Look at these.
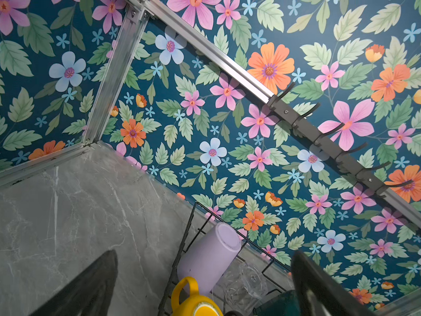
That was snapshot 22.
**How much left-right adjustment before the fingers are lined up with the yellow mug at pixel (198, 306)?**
Left: 0.7 centimetres.

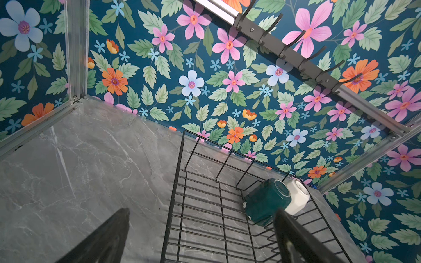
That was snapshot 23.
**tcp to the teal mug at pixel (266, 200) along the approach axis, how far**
~19.6 centimetres.

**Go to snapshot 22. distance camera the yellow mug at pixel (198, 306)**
~23.9 centimetres.

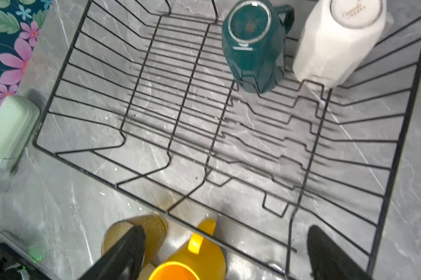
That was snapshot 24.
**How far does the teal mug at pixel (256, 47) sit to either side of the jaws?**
Right: 3.7 centimetres.

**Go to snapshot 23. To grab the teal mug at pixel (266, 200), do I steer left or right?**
Right.

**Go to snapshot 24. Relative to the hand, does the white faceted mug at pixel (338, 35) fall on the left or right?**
Right.

